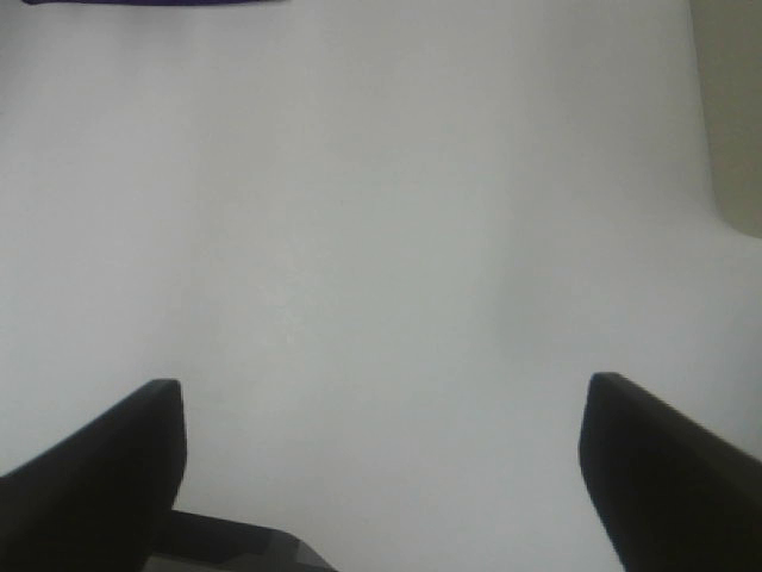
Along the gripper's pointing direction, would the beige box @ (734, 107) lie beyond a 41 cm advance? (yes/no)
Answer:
no
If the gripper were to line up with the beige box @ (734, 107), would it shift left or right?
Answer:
right
